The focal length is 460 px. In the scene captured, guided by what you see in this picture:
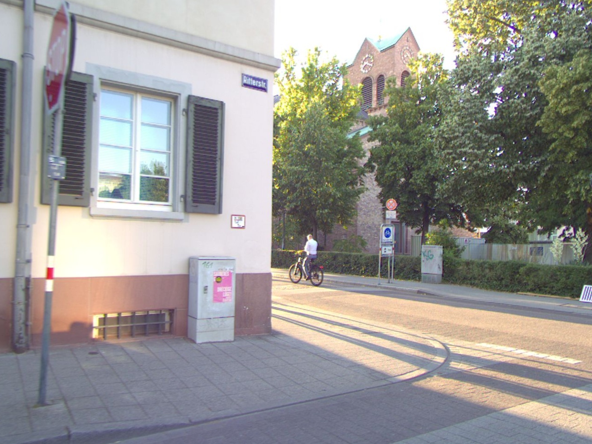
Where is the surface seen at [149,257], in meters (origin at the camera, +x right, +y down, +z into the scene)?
(-2.04, 0.47, 6.18)

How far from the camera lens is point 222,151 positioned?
6847 millimetres

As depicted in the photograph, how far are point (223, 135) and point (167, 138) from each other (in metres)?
0.84

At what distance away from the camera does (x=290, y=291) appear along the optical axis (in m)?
13.7

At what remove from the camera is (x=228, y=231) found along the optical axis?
271 inches

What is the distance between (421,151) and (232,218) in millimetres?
35833

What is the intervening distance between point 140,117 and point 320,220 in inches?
794

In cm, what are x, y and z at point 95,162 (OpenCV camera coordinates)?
(-286, -82, 632)

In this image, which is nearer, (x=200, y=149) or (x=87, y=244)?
(x=87, y=244)

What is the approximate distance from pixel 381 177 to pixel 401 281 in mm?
25419

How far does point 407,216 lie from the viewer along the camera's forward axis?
134 feet

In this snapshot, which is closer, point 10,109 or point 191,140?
point 10,109

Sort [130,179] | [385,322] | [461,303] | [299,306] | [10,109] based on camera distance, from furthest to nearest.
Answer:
[461,303] > [299,306] > [385,322] > [130,179] > [10,109]

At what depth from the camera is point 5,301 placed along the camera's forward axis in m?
5.08

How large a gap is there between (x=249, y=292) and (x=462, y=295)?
9.23 meters

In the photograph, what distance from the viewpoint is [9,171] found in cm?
516

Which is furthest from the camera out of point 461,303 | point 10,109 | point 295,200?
point 295,200

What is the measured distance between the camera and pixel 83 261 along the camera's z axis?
565cm

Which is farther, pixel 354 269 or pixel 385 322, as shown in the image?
pixel 354 269

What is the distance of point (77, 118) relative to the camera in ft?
18.3

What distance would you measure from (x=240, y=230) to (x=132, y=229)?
1.67 meters

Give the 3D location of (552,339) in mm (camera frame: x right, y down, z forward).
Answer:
(4085, 1805, 7611)

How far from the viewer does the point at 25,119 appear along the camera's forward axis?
17.4 ft
